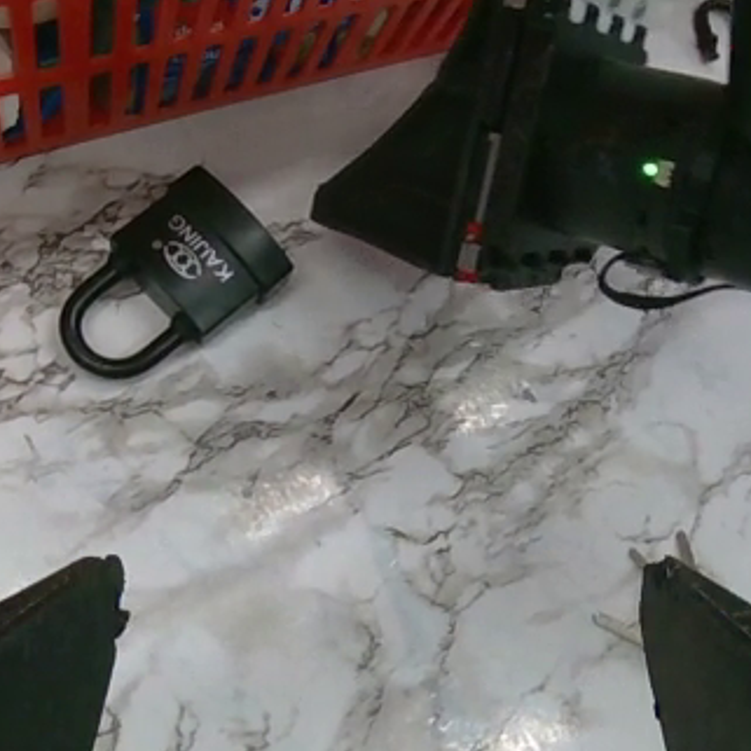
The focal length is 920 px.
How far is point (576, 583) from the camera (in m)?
0.41
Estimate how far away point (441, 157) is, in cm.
31.1
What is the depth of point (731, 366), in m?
0.46
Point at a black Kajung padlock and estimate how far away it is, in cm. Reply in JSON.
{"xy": [195, 251], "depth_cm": 35.3}
